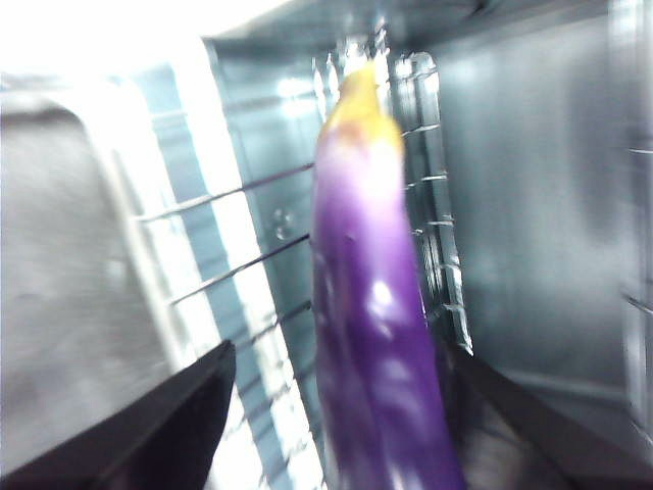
camera range to the eggplant at (372,306) (inches): 4.8
the eggplant at (372,306) / the spot at pixel (385,117) distance (inches): 2.2
the spot at pixel (373,104) depth value (inches): 5.3
true distance the spot at pixel (373,104) to the spot at pixel (336,110) (inches): 0.5
lens-to-spot at pixel (59,327) distance (inches): 6.7
the spot at pixel (336,110) depth from viewpoint (inches): 5.5
dist the spot at pixel (59,327) to the spot at pixel (539,222) (inches): 10.0
